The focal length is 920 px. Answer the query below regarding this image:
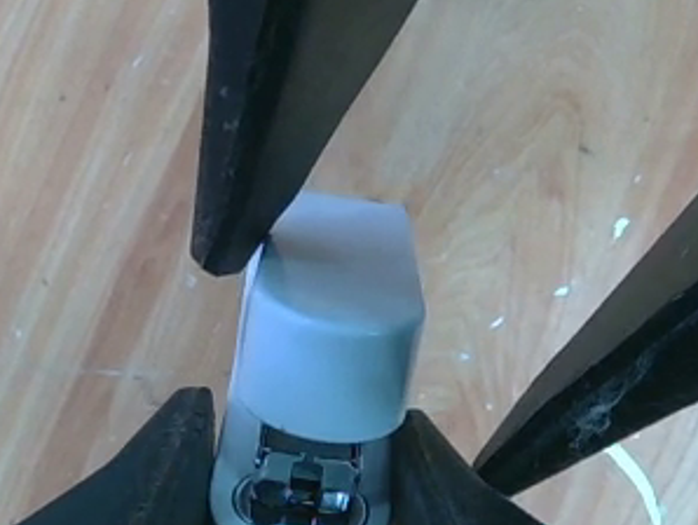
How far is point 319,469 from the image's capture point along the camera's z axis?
0.123m

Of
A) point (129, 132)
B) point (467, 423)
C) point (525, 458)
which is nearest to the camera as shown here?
point (525, 458)

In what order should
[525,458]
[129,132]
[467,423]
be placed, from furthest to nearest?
[129,132] > [467,423] > [525,458]

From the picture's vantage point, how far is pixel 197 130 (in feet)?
0.950

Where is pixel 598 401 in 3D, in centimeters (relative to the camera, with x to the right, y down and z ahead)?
(2.6, 1.4, 9.5)

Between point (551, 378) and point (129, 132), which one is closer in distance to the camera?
point (551, 378)

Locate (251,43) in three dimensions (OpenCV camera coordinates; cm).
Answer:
(-1.0, -2.1, 9.0)

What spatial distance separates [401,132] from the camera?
0.940 feet

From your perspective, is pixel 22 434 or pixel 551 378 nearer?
pixel 551 378

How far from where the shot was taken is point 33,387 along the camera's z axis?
27.6 cm

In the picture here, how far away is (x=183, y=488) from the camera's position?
10.5 centimetres

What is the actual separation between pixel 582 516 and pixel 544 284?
0.223 feet

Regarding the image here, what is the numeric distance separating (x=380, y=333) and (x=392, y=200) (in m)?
0.175

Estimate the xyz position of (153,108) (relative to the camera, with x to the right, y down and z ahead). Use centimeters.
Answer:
(-6.3, -4.9, 29.2)

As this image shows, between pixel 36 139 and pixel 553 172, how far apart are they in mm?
163

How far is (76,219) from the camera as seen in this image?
0.286 metres

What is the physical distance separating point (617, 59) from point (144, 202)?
0.153 metres

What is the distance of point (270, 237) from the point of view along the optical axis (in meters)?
0.128

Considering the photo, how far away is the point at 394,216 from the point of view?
148mm

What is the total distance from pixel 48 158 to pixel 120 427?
0.089 m

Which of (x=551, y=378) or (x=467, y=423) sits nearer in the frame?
(x=551, y=378)

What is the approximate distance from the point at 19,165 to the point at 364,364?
0.215m

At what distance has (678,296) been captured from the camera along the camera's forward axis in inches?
3.30
